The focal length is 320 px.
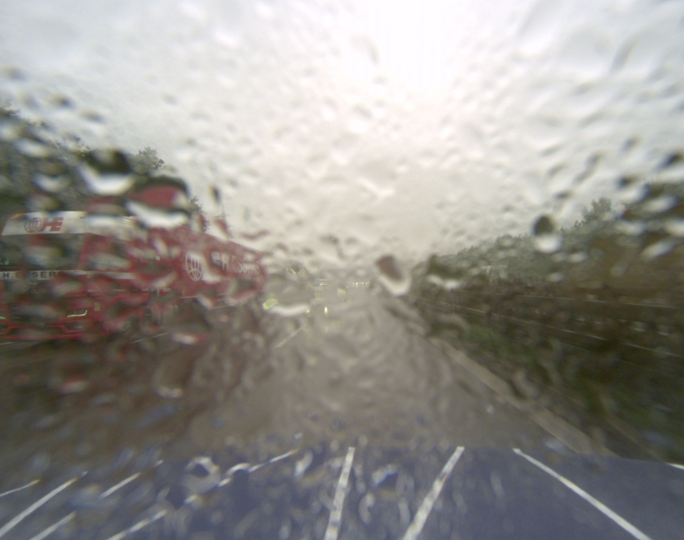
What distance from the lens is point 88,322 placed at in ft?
28.3

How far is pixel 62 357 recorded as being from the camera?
832 centimetres

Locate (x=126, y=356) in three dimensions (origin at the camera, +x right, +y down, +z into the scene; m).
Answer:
(-6.38, 2.60, 9.63)

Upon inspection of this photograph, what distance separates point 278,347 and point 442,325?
463 cm

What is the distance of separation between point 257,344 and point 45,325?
5.38 meters

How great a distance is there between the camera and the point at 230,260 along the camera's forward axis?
17753 millimetres

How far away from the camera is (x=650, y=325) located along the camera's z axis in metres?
3.25

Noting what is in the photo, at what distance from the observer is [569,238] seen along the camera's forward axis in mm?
47406

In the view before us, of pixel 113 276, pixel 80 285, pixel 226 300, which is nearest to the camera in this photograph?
pixel 80 285

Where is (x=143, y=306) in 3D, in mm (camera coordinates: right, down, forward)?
(-6372, 1216, 10521)

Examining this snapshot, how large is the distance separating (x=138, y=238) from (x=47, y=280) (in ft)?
8.91

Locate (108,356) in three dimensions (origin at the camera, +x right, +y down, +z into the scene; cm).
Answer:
(-618, 231, 863)

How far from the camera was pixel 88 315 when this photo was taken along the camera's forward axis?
8646 mm

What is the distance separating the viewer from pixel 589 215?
42.0 m

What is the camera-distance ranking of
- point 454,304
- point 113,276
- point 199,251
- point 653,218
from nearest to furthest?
point 113,276 < point 454,304 < point 199,251 < point 653,218

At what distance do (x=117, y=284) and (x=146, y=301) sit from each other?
4.67ft

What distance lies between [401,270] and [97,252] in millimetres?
27553

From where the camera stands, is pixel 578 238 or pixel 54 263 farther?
pixel 578 238

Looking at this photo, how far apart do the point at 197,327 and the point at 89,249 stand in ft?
16.7

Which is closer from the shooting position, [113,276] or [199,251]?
[113,276]

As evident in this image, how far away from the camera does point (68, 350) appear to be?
8.93m

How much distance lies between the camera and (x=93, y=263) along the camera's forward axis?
348 inches
